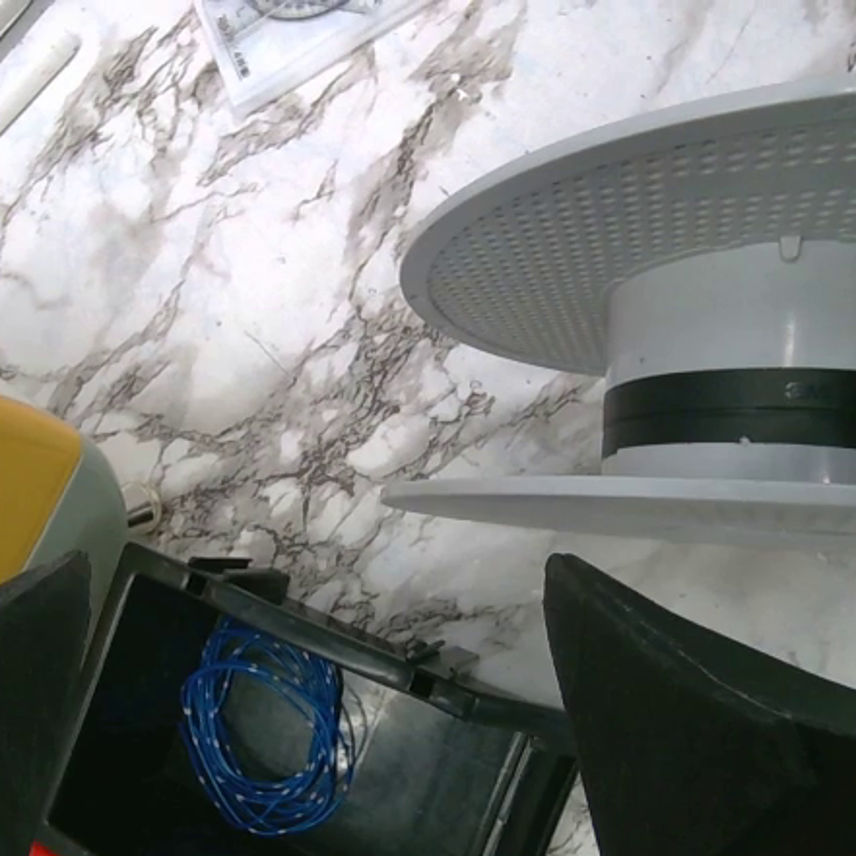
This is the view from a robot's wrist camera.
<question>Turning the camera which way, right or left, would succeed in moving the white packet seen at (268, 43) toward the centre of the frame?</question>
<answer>Left.</answer>
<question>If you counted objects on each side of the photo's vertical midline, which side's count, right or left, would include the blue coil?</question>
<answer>Left.</answer>
